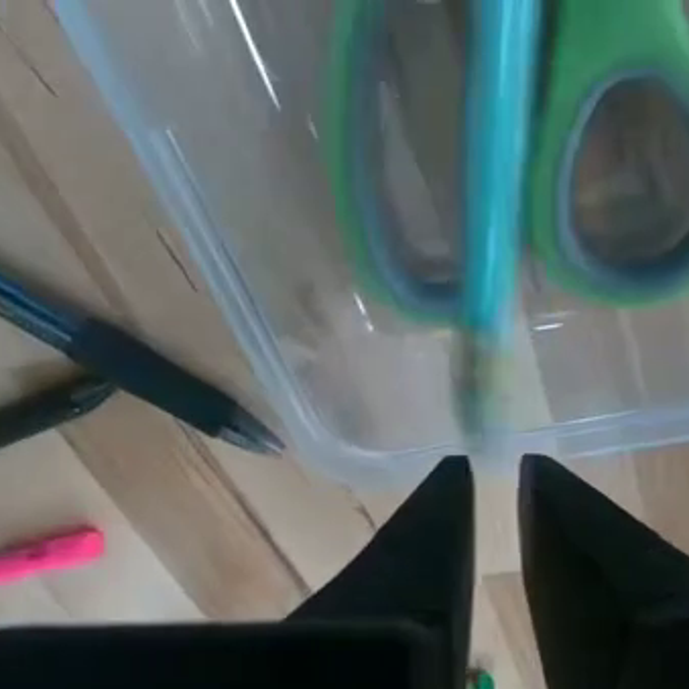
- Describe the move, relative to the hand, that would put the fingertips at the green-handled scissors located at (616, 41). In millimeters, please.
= right 16, up 66 and forward 7
